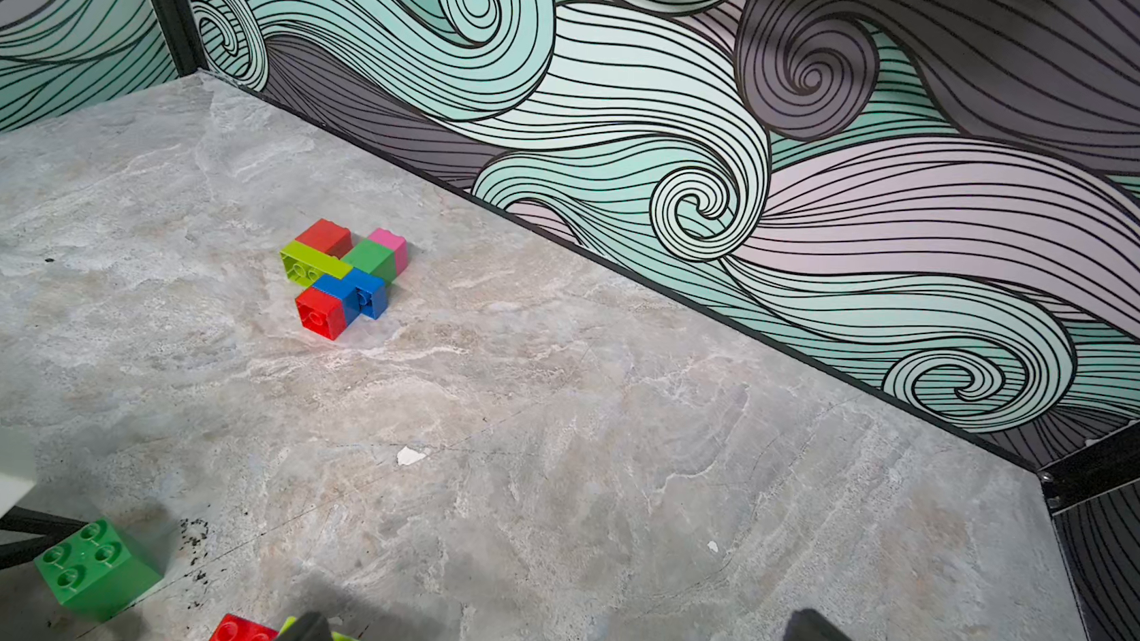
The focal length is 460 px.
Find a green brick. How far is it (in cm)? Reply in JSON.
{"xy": [97, 571], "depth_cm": 24.7}
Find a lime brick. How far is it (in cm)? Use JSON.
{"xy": [306, 265], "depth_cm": 42.2}
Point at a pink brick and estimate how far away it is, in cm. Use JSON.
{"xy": [383, 236], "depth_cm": 46.0}
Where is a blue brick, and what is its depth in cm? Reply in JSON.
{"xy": [370, 284], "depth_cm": 41.8}
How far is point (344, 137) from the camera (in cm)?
64.9
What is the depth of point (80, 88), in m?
0.578
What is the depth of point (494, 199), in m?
0.612
